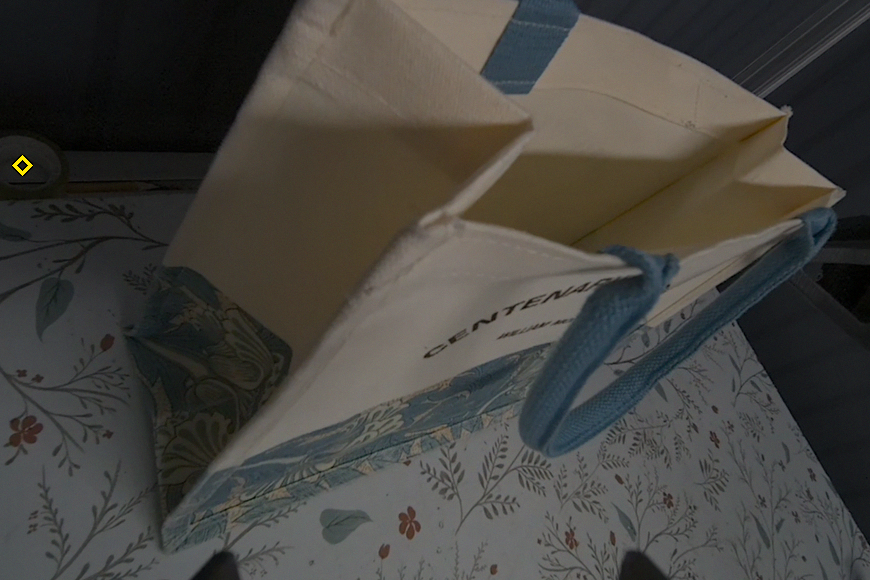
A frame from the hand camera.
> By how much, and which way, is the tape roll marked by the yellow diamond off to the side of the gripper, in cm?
It comes to 22.9 centimetres to the left.
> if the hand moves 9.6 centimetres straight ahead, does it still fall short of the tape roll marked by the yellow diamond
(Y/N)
Y.
